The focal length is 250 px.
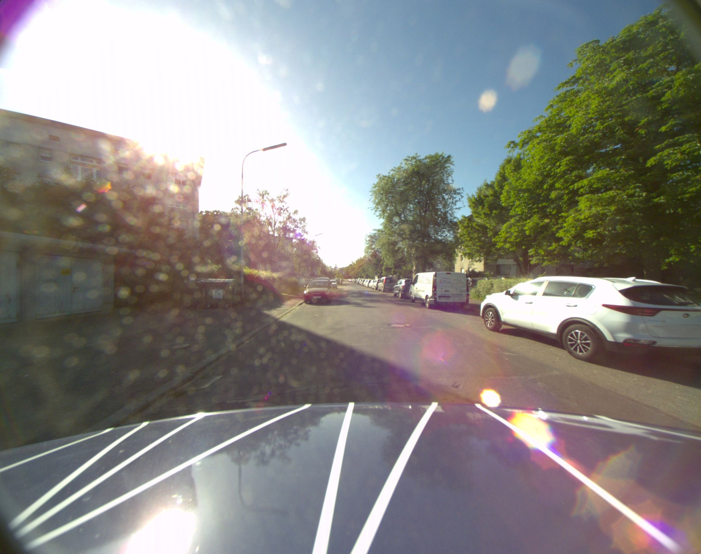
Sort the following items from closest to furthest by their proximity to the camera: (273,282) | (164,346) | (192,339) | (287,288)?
(164,346) → (192,339) → (273,282) → (287,288)

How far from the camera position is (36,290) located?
8583 mm

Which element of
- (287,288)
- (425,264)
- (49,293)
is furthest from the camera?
(425,264)

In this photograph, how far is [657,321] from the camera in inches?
157

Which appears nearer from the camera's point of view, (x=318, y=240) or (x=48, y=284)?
(x=48, y=284)

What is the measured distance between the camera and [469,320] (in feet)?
33.3

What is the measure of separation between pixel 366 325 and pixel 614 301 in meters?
6.21

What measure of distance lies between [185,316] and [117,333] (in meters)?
3.14

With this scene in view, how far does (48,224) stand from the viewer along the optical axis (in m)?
10.4

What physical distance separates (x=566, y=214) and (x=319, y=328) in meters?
10.6

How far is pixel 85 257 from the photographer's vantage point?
10.1 meters

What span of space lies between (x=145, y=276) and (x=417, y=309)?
46.1 ft

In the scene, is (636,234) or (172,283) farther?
(172,283)

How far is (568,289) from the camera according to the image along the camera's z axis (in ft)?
17.4

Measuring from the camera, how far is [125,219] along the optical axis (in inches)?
478

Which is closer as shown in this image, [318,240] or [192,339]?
[192,339]

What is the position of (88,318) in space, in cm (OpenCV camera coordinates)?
(-1031, 153, 964)

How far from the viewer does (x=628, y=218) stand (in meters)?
7.66

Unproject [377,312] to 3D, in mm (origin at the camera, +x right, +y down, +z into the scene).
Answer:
(1320, 1644, 12472)

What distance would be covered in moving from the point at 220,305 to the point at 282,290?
13342 millimetres

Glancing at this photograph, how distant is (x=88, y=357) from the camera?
5152 mm

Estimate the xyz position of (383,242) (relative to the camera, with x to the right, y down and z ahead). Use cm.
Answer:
(526, -619, 4123)

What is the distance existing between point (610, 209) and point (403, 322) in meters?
7.16
